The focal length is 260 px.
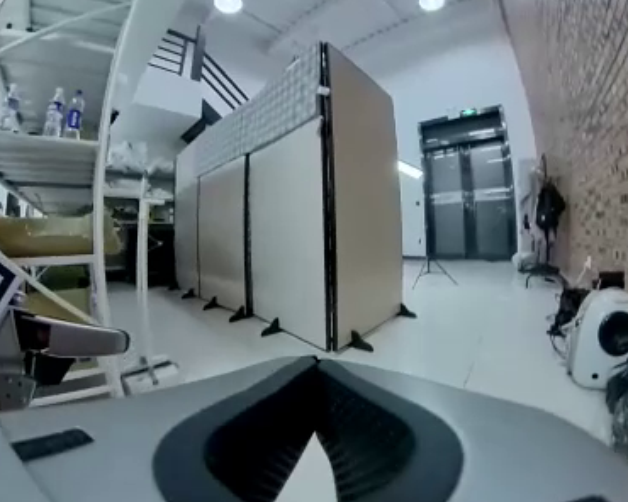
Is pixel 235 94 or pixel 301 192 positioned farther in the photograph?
pixel 235 94

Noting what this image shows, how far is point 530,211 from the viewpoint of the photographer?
7.836ft

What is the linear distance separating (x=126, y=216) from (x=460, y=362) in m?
4.51

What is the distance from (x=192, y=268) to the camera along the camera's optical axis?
2677 mm

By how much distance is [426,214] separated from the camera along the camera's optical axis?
16.202ft

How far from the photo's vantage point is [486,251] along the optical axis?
440.5cm

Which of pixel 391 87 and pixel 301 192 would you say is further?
pixel 391 87

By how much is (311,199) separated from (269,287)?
2.404ft

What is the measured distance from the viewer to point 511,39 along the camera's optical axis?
3.05m

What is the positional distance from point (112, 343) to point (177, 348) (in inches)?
56.73

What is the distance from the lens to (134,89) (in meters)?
2.23

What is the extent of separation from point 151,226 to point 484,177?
5.93 metres

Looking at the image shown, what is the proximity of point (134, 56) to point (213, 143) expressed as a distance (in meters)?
1.14

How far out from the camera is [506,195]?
13.273 ft

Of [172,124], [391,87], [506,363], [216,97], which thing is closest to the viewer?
[506,363]

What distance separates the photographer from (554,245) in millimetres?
2087

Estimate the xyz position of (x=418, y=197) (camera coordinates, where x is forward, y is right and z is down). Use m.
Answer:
(4.960, 2.153, -1.089)

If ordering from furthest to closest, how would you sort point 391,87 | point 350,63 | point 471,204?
1. point 391,87
2. point 471,204
3. point 350,63

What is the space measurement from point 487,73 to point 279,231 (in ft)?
17.29

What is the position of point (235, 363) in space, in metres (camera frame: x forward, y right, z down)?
(1.267, -0.411, 0.591)

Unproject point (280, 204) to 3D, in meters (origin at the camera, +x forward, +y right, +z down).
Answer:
(1.594, -0.211, -0.294)

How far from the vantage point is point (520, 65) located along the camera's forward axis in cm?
303.0
